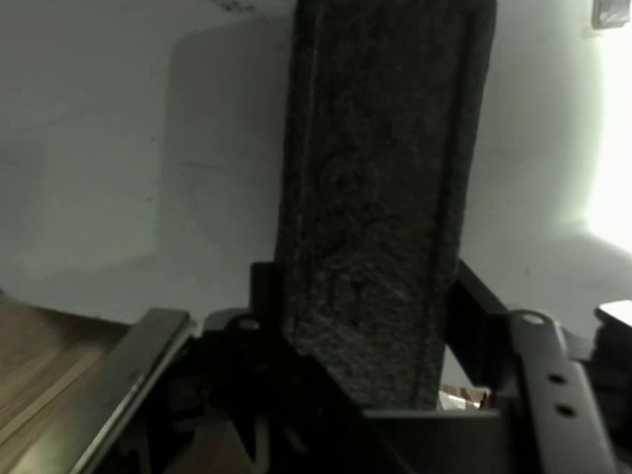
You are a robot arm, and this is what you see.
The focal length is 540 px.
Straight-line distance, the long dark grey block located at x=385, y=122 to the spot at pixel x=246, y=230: 0.079 m.
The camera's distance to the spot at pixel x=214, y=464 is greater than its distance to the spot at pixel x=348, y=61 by 0.409 m.
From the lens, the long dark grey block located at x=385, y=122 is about 0.143 m away.
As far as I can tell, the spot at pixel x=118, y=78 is 0.193 m from the camera.
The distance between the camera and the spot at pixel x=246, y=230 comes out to 0.202 m.
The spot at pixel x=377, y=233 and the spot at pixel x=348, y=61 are 0.046 m apart.
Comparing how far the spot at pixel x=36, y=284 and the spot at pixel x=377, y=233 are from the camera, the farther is the spot at pixel x=36, y=284.
